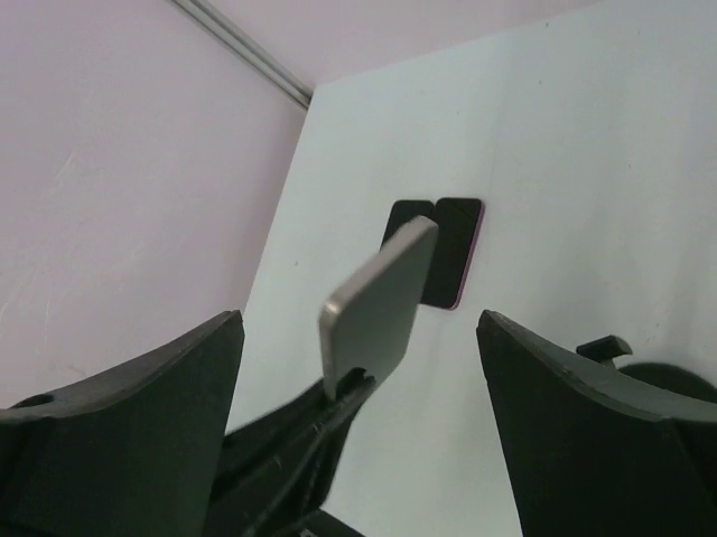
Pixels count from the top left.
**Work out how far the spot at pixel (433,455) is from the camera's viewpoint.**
Estimated at 50 cm.

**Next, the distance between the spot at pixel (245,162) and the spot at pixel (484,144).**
About 48 cm, straight-line.

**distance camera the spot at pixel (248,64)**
Estimated at 83 cm.

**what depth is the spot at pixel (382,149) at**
70 cm or so.

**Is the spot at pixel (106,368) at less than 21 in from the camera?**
nope

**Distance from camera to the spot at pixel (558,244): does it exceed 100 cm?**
nope

